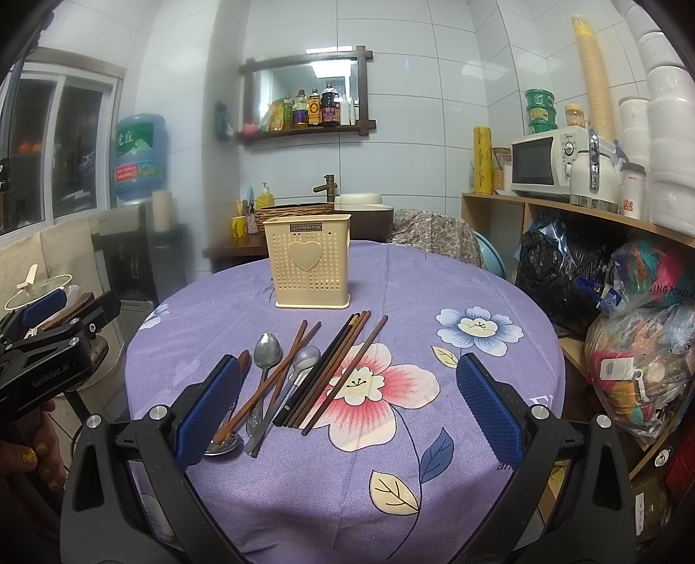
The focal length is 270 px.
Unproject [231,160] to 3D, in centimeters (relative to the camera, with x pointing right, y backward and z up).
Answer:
(-63.9, -126.2, 65.4)

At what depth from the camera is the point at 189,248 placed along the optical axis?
3.621 ft

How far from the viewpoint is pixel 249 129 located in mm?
1203

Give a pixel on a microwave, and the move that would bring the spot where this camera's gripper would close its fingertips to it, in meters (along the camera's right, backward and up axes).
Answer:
[543, 162], offset (0.721, -0.596, 0.471)

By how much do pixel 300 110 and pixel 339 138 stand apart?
0.865 feet

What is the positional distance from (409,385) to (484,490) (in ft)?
0.480

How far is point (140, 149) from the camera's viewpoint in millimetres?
754

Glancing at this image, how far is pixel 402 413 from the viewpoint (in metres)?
0.230

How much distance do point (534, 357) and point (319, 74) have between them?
63.21 inches

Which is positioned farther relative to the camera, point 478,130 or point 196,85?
point 478,130

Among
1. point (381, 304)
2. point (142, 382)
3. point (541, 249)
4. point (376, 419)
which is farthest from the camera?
point (541, 249)

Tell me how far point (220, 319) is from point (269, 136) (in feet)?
3.946

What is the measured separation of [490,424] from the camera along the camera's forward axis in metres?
0.072

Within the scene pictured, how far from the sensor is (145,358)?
29.5 centimetres

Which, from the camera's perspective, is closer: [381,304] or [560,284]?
[381,304]

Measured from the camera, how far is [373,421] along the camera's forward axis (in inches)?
8.82

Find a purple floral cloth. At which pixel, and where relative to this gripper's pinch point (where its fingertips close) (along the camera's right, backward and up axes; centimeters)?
[434, 303], offset (15.2, -32.9, -0.5)

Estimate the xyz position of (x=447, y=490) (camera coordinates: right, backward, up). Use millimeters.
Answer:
(74, -143, -158)

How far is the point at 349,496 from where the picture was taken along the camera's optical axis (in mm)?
147
